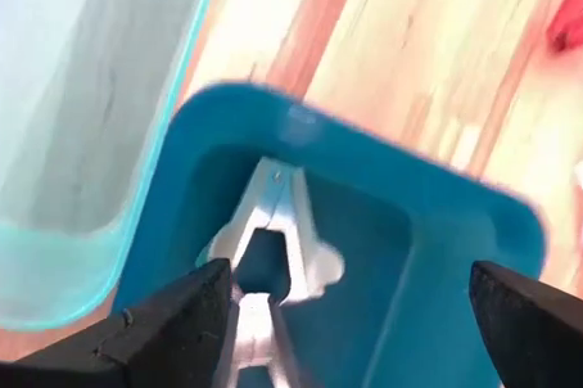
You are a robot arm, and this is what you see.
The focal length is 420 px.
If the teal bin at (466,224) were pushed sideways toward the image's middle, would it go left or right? left
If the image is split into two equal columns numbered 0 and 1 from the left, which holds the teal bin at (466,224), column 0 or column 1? column 1
